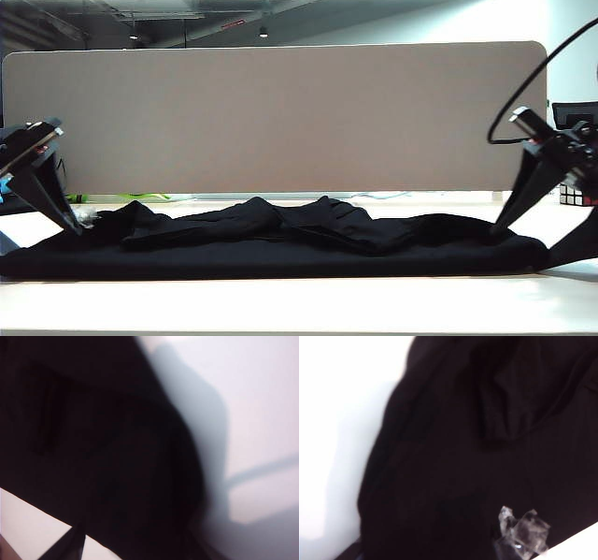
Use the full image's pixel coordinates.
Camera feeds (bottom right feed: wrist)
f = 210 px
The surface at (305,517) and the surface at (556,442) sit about 18.5 centimeters from each other.
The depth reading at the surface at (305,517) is 9.0 centimeters.
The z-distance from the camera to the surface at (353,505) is 10.1 centimeters.
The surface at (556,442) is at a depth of 18.7 centimeters.
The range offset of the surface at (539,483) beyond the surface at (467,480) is 3.3 centimeters.
